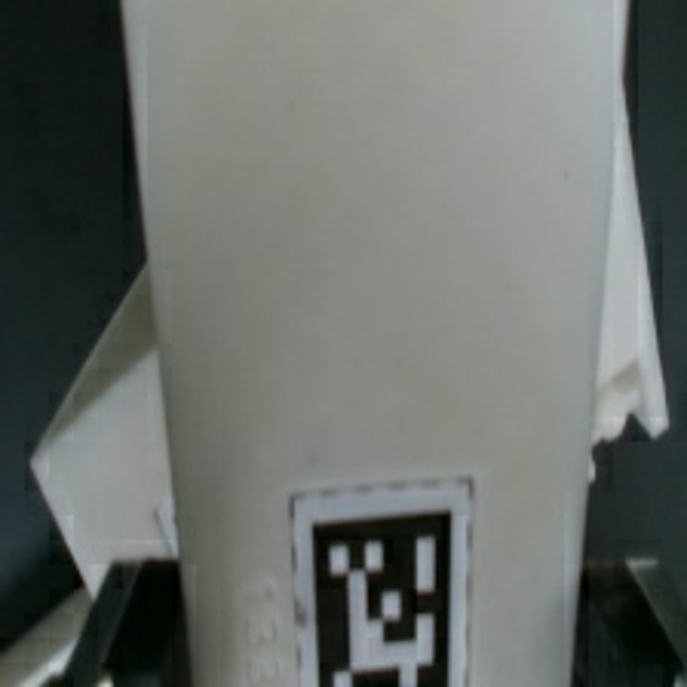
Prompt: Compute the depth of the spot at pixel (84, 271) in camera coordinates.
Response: 8.9 inches

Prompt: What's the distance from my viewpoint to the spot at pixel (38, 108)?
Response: 8.2 inches

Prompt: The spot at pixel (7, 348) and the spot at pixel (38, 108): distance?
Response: 2.6 inches

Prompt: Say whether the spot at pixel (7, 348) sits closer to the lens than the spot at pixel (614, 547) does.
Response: Yes

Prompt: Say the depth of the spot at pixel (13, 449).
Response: 9.4 inches

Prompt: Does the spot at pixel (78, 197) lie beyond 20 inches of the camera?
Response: No

